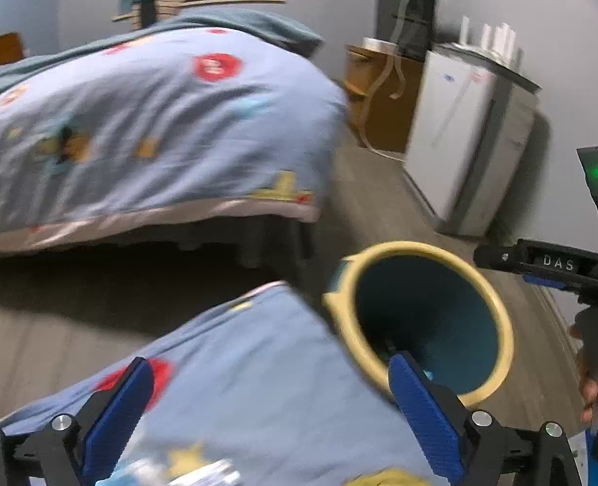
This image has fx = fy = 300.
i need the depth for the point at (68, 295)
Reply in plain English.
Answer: About 59.1 centimeters.
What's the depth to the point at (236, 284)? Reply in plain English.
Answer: Close to 68.6 centimeters.
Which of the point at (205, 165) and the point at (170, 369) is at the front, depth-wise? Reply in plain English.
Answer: The point at (170, 369), I think.
